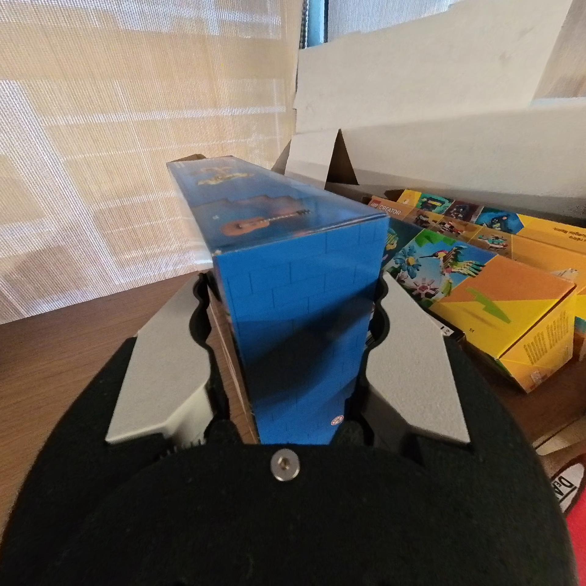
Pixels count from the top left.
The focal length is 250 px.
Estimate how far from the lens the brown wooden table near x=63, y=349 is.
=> 35.4 cm
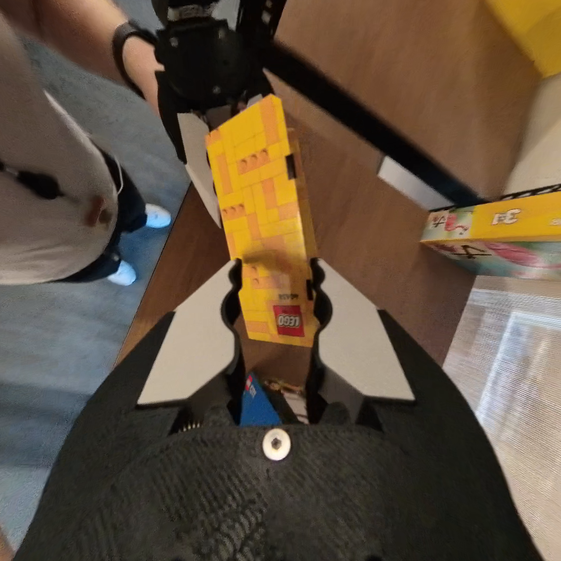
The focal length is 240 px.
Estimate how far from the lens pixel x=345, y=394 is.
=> 6.6 cm
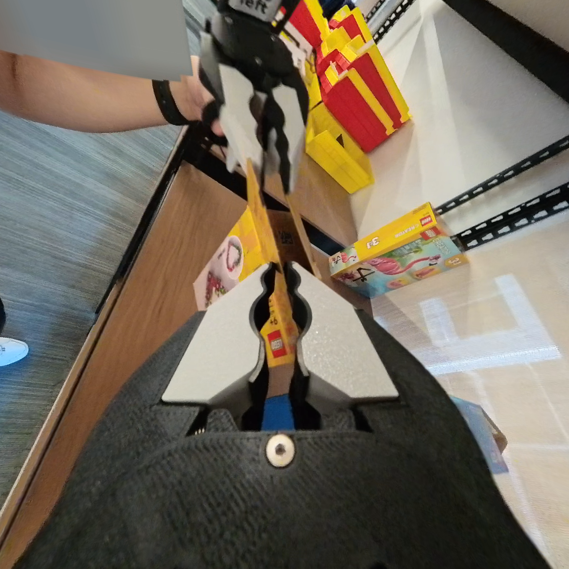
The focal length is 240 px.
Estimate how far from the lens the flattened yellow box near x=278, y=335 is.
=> 15.1 cm
